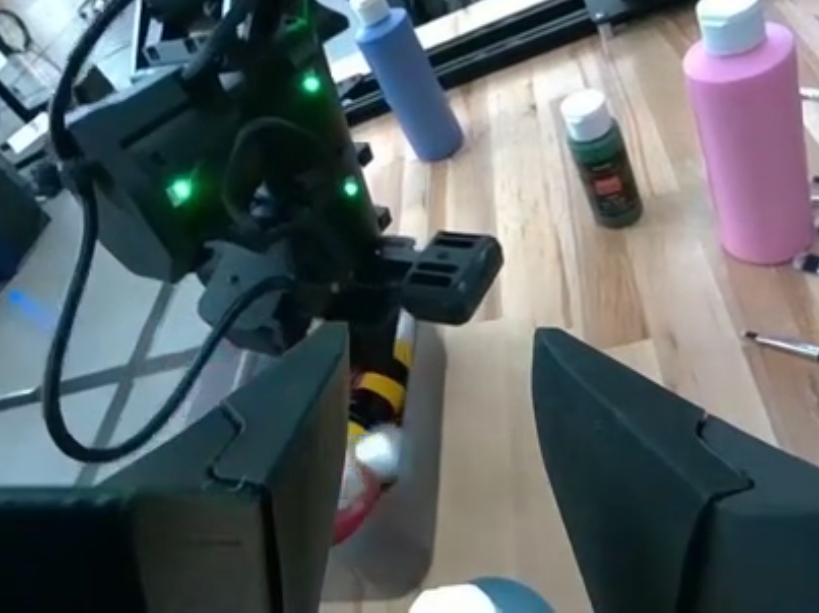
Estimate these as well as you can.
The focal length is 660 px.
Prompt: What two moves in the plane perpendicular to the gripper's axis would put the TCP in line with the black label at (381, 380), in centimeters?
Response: 1.3 cm left, then 13.9 cm down

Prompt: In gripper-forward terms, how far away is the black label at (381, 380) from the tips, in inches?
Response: 9.0 in

